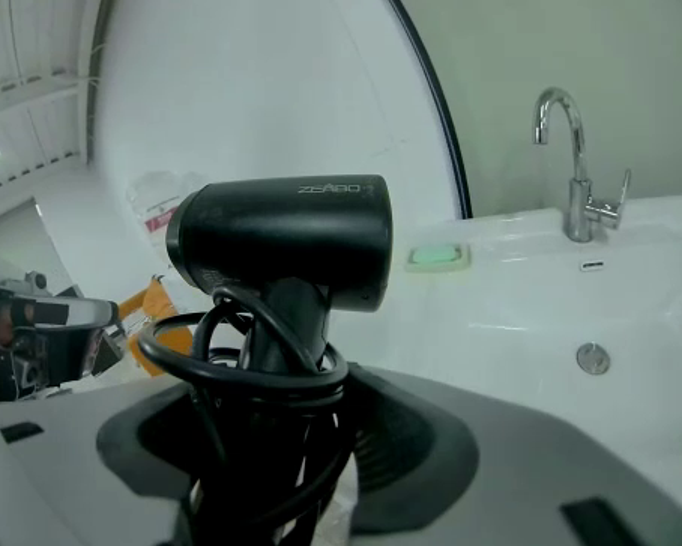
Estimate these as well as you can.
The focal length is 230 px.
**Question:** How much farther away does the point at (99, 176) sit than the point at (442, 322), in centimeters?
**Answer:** roughly 137.8 centimeters

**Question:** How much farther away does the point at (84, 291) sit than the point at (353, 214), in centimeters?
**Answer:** roughly 160.5 centimeters

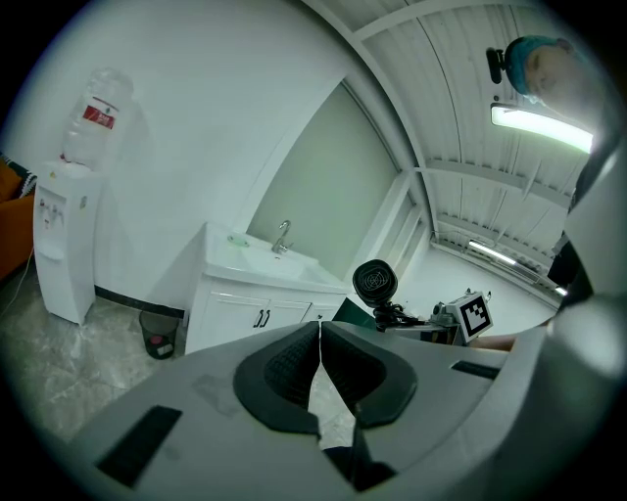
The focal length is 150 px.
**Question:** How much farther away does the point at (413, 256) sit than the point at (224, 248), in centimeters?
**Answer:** roughly 263.7 centimeters

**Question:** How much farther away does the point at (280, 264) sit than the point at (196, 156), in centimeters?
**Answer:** roughly 48.5 centimeters

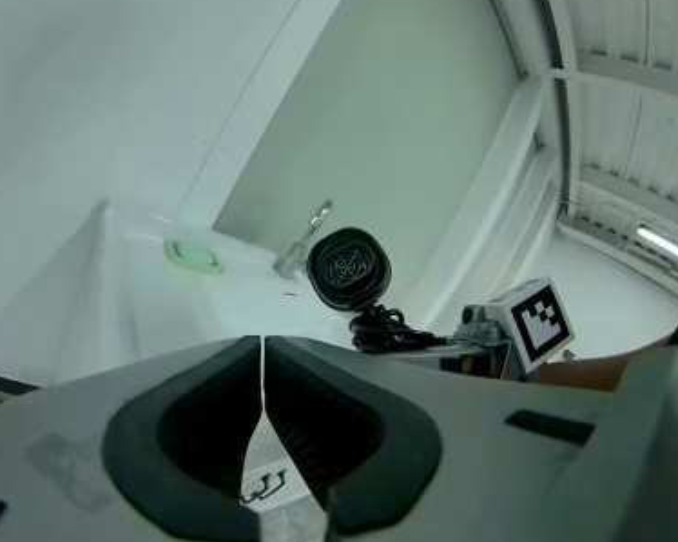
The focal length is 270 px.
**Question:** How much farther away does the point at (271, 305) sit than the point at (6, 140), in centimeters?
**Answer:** roughly 50.7 centimeters

